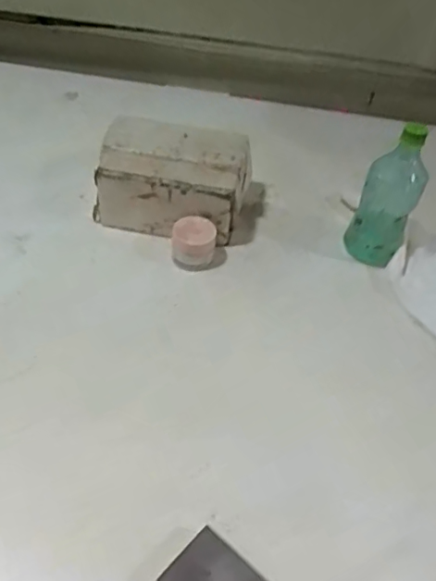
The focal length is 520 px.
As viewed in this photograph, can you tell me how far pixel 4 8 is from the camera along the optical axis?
1178 millimetres

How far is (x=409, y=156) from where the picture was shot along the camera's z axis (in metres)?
0.708

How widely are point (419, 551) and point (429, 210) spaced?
3.004ft

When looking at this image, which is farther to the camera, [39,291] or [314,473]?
[39,291]

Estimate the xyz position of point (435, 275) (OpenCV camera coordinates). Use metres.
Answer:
(0.316, -0.021, 0.785)

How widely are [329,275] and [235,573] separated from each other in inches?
17.70

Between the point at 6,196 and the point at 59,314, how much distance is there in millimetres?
292

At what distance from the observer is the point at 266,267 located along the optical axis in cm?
79.0

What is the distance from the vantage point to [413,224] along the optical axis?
0.843m

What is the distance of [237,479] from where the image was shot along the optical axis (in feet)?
1.846

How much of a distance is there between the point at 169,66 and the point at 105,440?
0.892 meters

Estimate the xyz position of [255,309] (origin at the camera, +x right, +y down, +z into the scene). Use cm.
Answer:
(5.2, 2.7, 73.0)

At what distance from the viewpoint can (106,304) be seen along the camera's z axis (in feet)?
2.294

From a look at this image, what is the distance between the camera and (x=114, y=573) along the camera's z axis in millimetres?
478

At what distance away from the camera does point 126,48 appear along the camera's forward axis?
114.9cm

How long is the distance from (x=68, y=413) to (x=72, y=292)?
17.0 centimetres

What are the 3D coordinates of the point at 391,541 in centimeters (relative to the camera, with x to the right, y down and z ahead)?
(17.5, 25.4, 52.6)

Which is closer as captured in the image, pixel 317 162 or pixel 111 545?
pixel 111 545

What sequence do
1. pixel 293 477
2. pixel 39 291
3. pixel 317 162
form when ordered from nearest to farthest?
pixel 293 477 < pixel 39 291 < pixel 317 162

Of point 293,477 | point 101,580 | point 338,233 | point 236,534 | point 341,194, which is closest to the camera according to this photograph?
point 101,580

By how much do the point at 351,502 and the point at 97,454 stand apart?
11.22 inches

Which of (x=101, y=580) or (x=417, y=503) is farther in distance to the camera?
(x=417, y=503)

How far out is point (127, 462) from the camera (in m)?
0.575
